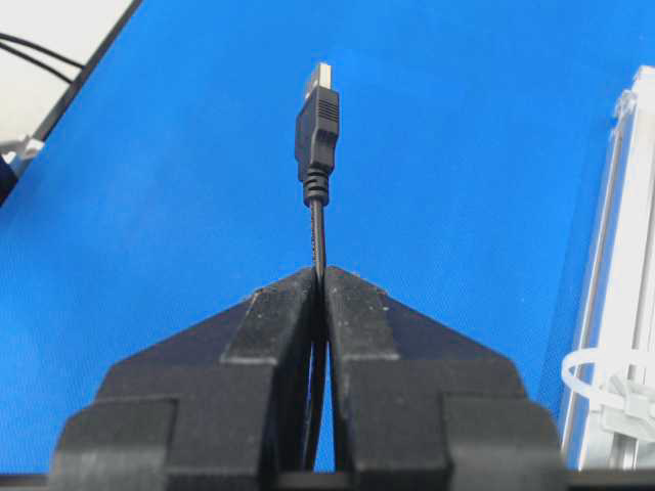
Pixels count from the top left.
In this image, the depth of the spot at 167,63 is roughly 34.5 cm.
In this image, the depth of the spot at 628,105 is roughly 31.5 cm.
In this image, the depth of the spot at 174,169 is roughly 31.3 cm.
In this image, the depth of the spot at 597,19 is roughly 37.5 cm.
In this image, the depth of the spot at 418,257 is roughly 29.5 cm.
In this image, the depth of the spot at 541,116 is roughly 33.9 cm.
